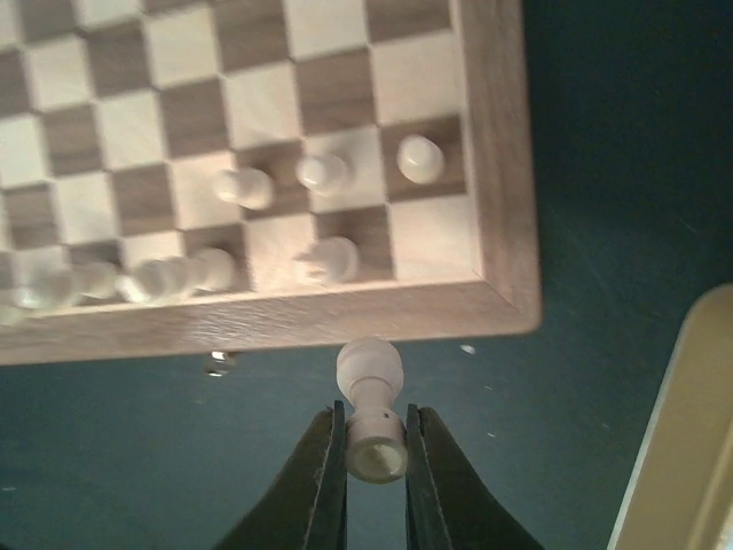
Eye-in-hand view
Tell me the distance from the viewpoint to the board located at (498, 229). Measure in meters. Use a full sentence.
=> The z-distance from the camera to the board located at (498, 229) is 0.17 meters.
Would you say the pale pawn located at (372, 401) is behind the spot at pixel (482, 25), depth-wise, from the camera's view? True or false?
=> False.
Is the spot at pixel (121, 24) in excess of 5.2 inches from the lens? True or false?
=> True.
